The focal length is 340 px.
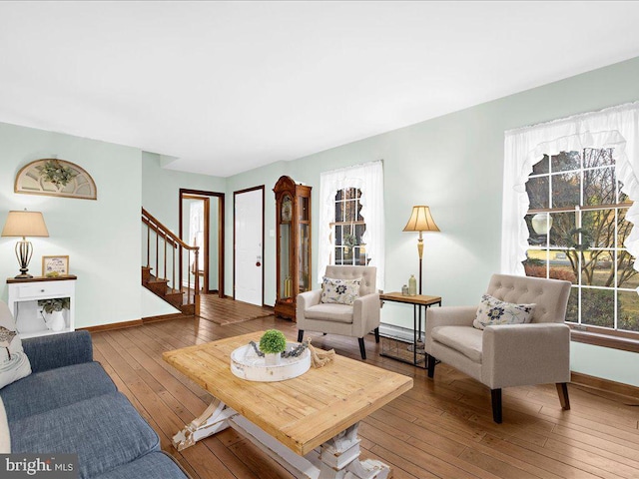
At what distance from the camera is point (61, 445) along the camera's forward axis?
1.24 meters

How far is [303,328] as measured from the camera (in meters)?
3.79

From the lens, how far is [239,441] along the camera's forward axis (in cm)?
202

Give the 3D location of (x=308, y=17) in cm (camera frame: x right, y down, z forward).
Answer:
(-7, -138, 211)

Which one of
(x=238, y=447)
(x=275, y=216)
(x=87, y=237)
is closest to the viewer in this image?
(x=238, y=447)

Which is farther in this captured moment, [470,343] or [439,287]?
[439,287]

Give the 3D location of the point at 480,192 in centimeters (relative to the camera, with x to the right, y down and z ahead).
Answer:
(163, -48, 343)

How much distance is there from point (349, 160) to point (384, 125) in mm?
815

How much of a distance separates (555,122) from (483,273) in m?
1.49

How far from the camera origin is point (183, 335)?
4242 millimetres

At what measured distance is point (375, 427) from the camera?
85.7 inches

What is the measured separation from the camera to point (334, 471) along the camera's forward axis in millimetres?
1477

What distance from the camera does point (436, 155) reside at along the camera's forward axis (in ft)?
12.4

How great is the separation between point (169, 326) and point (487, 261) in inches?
162

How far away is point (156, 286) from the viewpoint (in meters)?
5.25

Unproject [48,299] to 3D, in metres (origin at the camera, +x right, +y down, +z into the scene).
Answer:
(-3.20, 0.71, 4.00)

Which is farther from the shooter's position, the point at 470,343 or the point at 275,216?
the point at 275,216

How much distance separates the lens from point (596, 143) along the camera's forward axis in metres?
2.71

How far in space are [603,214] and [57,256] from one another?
5778 millimetres

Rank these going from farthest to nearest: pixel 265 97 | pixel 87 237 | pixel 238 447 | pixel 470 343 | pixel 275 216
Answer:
pixel 275 216
pixel 87 237
pixel 265 97
pixel 470 343
pixel 238 447

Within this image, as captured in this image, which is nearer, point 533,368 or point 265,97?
point 533,368

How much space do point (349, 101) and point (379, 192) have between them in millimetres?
1298

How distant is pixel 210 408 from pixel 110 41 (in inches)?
99.3
